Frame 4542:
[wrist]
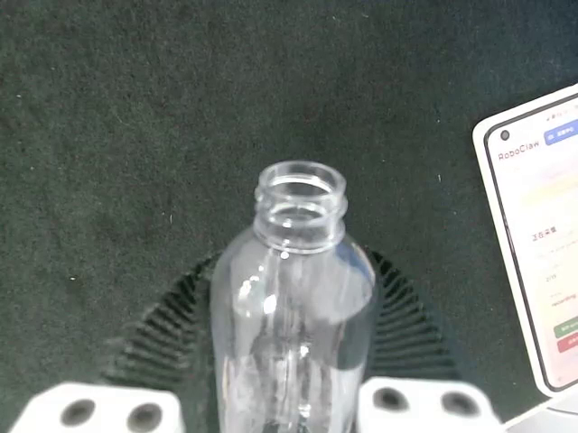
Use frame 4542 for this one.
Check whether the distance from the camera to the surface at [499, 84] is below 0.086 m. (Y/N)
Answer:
N
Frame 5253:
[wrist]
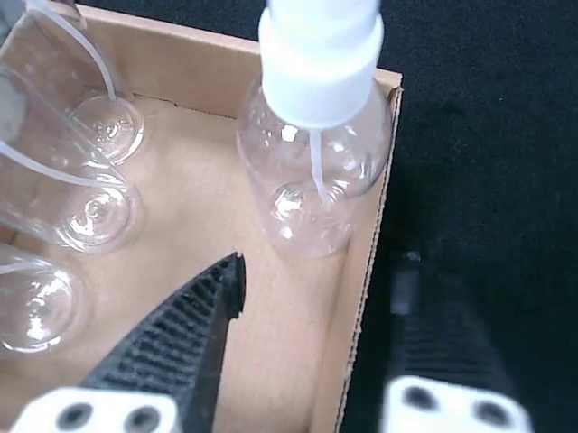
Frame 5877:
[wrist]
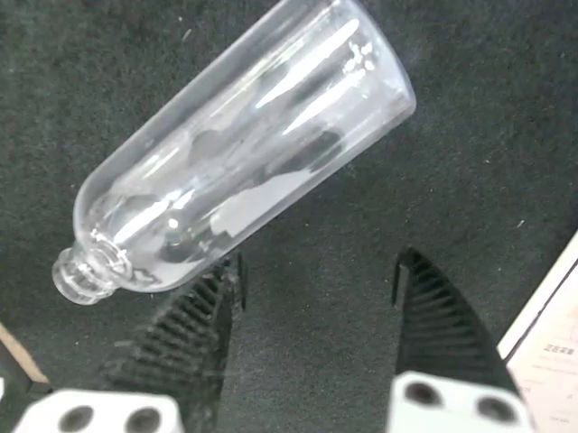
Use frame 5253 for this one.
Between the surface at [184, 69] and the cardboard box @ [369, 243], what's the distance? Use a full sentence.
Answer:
The 3D distance between the surface at [184, 69] and the cardboard box @ [369, 243] comes to 0.109 m.
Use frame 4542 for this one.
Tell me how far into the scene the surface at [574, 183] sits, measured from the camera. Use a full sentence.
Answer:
The photo places the surface at [574, 183] at a depth of 0.204 m.
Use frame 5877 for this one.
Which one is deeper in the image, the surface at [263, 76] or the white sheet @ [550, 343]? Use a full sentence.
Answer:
Measured from the camera, the farther of the white sheet @ [550, 343] and the surface at [263, 76] is the white sheet @ [550, 343].
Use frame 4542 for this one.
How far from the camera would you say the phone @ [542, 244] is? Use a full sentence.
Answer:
The photo places the phone @ [542, 244] at a depth of 0.208 m.
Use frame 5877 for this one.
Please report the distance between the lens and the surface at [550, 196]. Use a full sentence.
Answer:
Seen from the camera, the surface at [550, 196] lies at a depth of 0.144 m.
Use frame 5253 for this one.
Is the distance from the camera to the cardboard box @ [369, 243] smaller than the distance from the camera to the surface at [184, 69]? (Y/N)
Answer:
Y
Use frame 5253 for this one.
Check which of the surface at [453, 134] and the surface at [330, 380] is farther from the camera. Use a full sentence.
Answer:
Out of the surface at [453, 134] and the surface at [330, 380], the one further from the camera is the surface at [453, 134].
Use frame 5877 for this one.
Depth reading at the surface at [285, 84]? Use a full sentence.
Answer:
Along the camera's viewing axis, the surface at [285, 84] is 0.099 m out.
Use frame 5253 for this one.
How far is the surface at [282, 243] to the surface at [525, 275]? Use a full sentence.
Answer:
The distance from the surface at [282, 243] to the surface at [525, 275] is 0.103 m.
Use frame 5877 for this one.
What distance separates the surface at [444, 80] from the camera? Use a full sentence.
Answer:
The surface at [444, 80] has a depth from the camera of 0.125 m.
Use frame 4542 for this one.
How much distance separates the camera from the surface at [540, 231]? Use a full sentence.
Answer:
The camera depth at the surface at [540, 231] is 0.207 m.
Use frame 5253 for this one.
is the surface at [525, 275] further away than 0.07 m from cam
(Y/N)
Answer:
Y
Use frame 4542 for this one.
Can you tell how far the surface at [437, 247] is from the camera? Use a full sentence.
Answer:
The z-distance from the camera to the surface at [437, 247] is 0.206 m.
